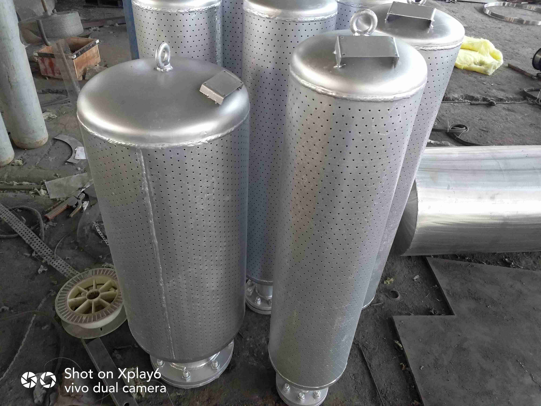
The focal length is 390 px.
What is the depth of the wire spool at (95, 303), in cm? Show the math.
Edges: (81, 272), (98, 337)
Actual span ≈ 29.7 cm
Span in the image = √((98 - 81)² + (337 - 272)²) = 67 px
Distance from the camera = focal length × actual span / span in the image = 390 × 29.7 / 67 = 172.9 cm
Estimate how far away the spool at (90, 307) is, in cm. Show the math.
Edges: (80, 273), (97, 337)
Actual span ≈ 29.6 cm
Span in the image = √((97 - 80)² + (337 - 273)²) = 66 px
Distance from the camera = focal length × actual span / span in the image = 390 × 29.6 / 66 = 174.9 cm
